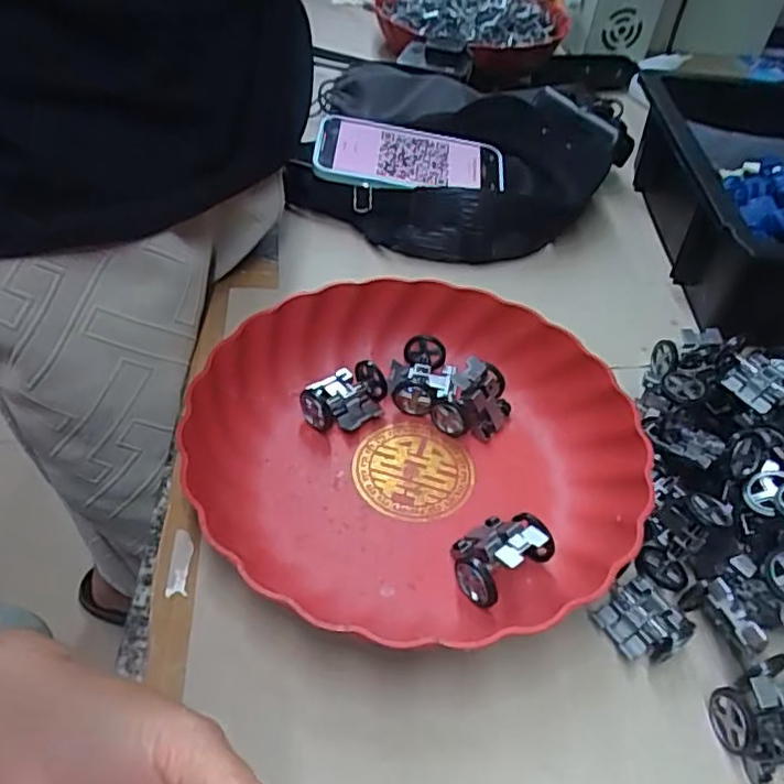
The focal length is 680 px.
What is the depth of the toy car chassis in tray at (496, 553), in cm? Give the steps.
Endpoints: (459, 587), (541, 520)
Physical size ≈ 5.5 cm
Size in the image = √((541 - 459)² + (587 - 520)²) = 106 px
Depth = focal length · physical size / size in the image = 680 · 5.5 / 106 = 35.3 cm
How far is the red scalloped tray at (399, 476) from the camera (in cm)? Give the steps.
Endpoints: (180, 461), (653, 461)
Physical size ≈ 27.2 cm
Size in the image = 653 - 180 = 473 px
Depth = focal length · physical size / size in the image = 680 · 27.2 / 473 = 39.1 cm
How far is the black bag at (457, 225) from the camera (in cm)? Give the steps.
Endpoints: (298, 147), (601, 186)
Physical size ≈ 28.9 cm
Size in the image = √((601 - 298)² + (186 - 147)²) = 305 px
Depth = focal length · physical size / size in the image = 680 · 28.9 / 305 = 64.4 cm
